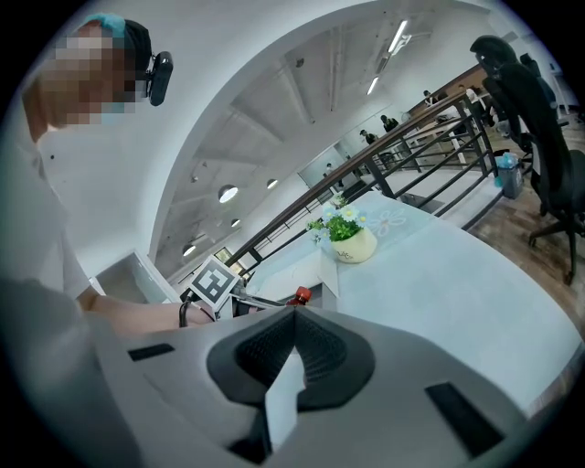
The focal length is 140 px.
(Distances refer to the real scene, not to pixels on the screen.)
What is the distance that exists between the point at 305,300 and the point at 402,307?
0.578 ft

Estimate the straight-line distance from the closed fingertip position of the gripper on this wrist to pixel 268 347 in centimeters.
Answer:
4.3

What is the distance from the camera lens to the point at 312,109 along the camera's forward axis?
392.4cm

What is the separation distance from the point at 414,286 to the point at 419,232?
16.1cm

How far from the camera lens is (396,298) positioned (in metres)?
0.204

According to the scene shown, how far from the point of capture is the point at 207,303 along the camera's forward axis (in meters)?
0.177

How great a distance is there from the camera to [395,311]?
7.33 inches

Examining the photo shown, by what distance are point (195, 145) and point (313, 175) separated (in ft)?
17.379

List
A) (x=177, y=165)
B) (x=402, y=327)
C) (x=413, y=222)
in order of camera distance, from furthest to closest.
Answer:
(x=177, y=165)
(x=413, y=222)
(x=402, y=327)

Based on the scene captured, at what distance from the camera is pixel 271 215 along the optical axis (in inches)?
251.01

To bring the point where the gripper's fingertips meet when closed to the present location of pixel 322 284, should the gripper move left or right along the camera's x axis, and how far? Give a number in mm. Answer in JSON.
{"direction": "right", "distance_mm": 70}

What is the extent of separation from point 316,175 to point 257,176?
258.7 cm

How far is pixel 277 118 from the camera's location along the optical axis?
350.1 centimetres

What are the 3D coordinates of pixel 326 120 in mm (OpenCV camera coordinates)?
(1333, -4746, 4620)

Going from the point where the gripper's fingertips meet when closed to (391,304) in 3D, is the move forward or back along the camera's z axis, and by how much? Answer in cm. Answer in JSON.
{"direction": "forward", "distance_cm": 9.5}

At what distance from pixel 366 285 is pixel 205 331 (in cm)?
31.3

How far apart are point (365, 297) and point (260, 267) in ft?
3.257

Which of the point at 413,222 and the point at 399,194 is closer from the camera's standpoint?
the point at 413,222

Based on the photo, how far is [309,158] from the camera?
5.404 m

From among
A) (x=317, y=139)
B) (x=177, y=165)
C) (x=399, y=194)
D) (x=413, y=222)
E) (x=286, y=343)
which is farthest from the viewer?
(x=317, y=139)

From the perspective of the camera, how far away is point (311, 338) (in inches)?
3.00

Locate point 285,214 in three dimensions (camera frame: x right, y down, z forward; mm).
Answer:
(-72, -177, 1135)

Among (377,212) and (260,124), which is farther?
(260,124)

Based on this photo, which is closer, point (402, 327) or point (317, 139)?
point (402, 327)

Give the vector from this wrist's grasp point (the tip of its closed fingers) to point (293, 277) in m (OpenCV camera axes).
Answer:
(0.006, 0.066, 0.275)

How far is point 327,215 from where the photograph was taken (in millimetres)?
314

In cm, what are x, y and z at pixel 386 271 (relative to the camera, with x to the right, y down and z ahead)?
(20.4, 8.1, 26.8)
